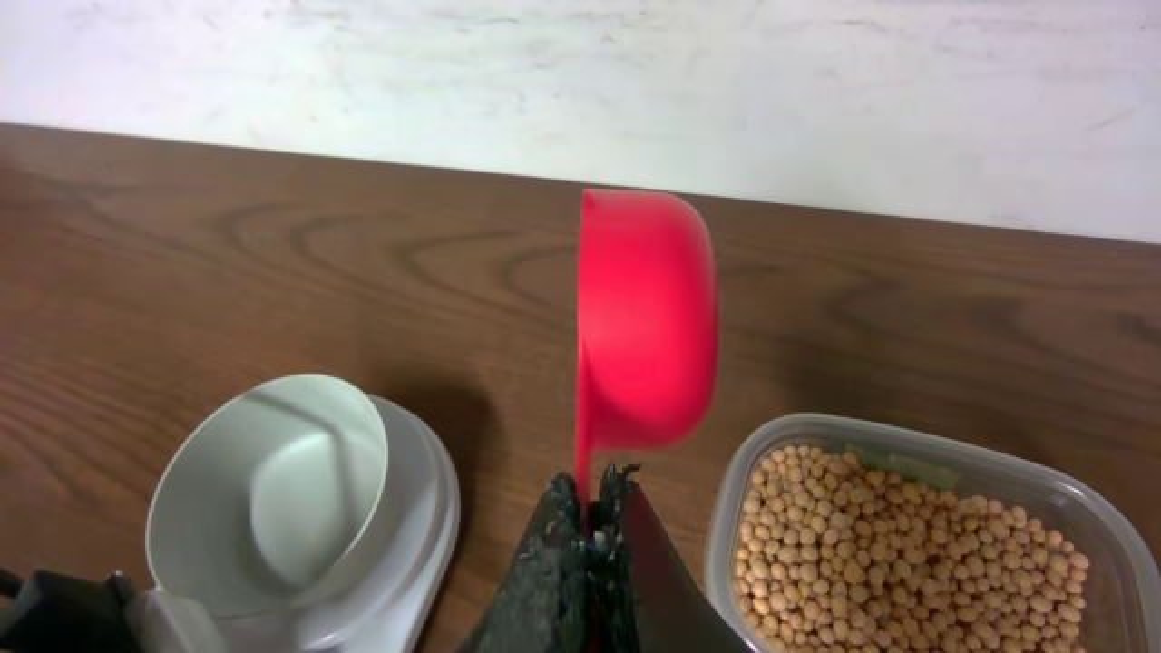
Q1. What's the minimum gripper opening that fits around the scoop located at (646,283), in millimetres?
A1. 23 mm

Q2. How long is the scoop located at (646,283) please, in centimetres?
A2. 4.7 cm

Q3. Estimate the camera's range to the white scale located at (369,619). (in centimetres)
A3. 29.0 cm

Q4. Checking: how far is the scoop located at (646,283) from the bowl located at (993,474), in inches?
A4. 9.7 in

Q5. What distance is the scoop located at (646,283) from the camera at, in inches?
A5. 3.8 in

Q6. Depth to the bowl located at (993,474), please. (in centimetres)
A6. 25.7 cm

